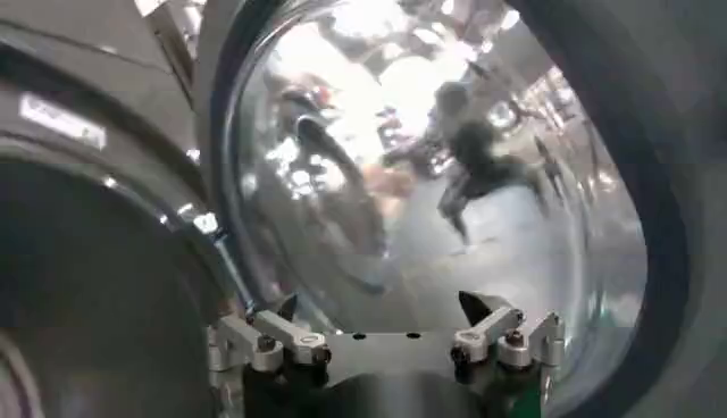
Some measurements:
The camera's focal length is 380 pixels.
Q1. Estimate the camera's range to the spot at column 138, row 136. Report lengths in centimeters.
A1. 40.9

Q2. Estimate the camera's range to the spot at column 307, row 356. Report lengths in centimeters.
A2. 13.7

Q3. Estimate the camera's range to the spot at column 264, row 361. Report lengths in centimeters.
A3. 13.7

Q4. Determine the distance from the spot at column 307, row 356 to the spot at column 264, row 361. Report lengths in centimeters.
A4. 1.6

